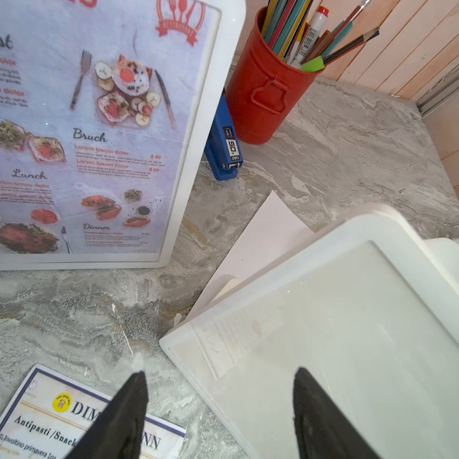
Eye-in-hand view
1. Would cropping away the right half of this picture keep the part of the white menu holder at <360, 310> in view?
No
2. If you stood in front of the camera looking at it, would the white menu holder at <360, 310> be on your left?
Yes
